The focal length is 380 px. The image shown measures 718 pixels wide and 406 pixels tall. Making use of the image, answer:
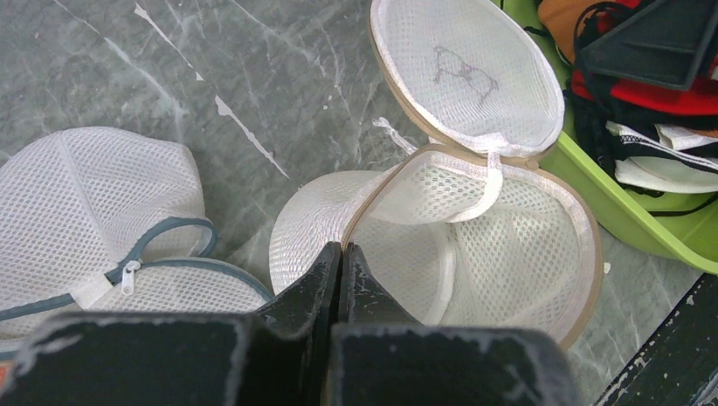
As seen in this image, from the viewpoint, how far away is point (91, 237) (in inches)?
10.89

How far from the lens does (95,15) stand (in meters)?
0.34

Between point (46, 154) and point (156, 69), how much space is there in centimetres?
11.6

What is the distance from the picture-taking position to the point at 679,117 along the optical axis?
10.18 inches

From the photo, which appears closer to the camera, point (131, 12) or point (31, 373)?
point (31, 373)

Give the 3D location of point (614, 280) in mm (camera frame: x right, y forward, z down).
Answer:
(241, 349, 73)

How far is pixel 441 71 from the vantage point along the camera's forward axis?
0.835 ft

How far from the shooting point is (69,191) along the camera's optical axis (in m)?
0.28

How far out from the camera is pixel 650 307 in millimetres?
348

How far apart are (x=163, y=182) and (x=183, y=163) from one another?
0.072ft

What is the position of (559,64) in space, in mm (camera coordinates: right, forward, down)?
(189, 352, -131)

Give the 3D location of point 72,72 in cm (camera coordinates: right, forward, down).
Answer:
(-25.1, 33.0, -11.5)

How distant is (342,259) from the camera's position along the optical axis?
12.2 cm

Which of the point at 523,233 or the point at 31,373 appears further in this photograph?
the point at 523,233

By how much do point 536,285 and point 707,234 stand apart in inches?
9.26

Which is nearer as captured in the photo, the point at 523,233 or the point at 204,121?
the point at 523,233

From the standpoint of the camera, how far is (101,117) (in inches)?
12.81

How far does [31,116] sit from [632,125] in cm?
48.2

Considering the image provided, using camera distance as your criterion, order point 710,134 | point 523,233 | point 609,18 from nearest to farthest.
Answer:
point 523,233
point 710,134
point 609,18

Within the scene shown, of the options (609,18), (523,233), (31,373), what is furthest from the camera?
(609,18)

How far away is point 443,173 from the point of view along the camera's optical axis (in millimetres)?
203

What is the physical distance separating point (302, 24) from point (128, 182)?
0.21 m

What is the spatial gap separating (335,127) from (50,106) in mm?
245
